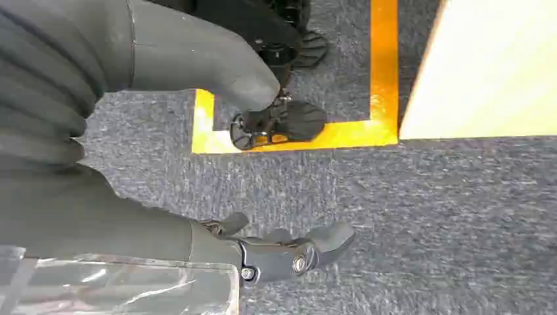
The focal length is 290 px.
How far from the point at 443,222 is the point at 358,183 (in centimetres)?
18.4

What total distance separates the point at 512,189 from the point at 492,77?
33.7 centimetres

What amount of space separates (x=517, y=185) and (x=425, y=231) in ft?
0.636

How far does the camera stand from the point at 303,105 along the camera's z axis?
0.691 meters

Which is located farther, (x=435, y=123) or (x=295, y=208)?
(x=295, y=208)

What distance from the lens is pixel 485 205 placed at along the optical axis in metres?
0.562

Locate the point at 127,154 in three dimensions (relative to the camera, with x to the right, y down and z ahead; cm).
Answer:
(-45.4, -1.5, 84.6)

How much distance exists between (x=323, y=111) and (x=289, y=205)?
0.237 meters

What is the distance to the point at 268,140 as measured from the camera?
693 millimetres

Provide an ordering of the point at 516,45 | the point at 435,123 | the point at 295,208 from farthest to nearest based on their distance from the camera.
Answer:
the point at 295,208, the point at 435,123, the point at 516,45

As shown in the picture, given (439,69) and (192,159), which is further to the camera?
(192,159)

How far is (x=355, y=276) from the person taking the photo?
0.613 meters

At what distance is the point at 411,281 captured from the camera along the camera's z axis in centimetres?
58.0

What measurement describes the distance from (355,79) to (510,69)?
380 millimetres

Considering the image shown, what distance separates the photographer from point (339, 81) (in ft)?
2.258

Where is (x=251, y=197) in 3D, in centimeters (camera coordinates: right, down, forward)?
(-6.7, 9.4, 70.9)

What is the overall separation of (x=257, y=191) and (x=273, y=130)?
0.156 meters

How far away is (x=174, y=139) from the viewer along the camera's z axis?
0.805 metres

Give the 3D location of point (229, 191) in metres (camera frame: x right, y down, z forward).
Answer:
(-0.126, 0.083, 0.730)

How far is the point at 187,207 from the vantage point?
0.760 meters

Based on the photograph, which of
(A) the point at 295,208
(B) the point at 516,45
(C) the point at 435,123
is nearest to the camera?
(B) the point at 516,45

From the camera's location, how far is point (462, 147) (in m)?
0.590
